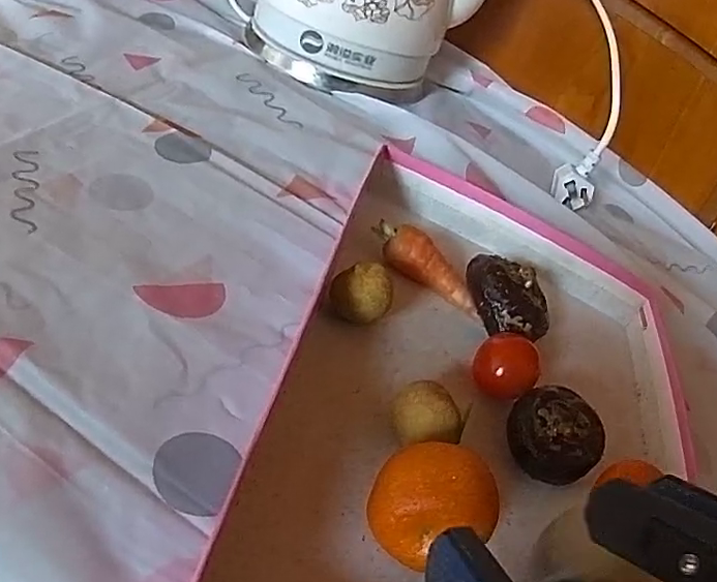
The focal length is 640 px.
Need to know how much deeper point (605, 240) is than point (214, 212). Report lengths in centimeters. 11.9 centimeters
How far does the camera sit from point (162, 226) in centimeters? 27.2 centimeters
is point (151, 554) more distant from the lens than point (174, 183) No
